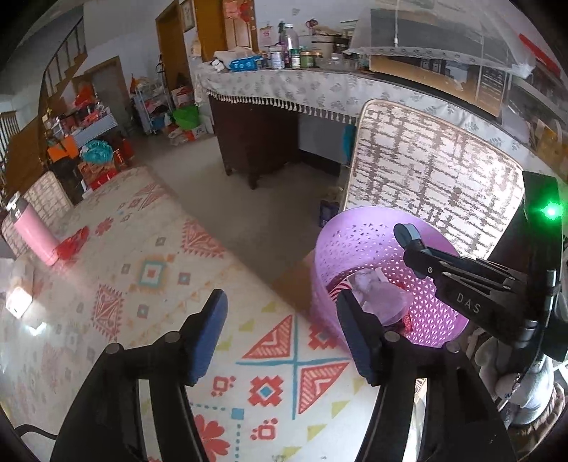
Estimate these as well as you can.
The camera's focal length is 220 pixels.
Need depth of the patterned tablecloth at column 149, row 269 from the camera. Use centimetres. Approx. 26.4 centimetres
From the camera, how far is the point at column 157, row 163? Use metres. Approx. 2.186 metres
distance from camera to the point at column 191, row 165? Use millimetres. Approx. 2027 millimetres
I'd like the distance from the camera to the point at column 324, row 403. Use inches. Approx. 6.0 inches
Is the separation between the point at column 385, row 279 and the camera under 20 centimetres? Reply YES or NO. NO
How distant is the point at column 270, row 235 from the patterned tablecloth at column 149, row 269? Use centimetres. Approx. 105.9 centimetres
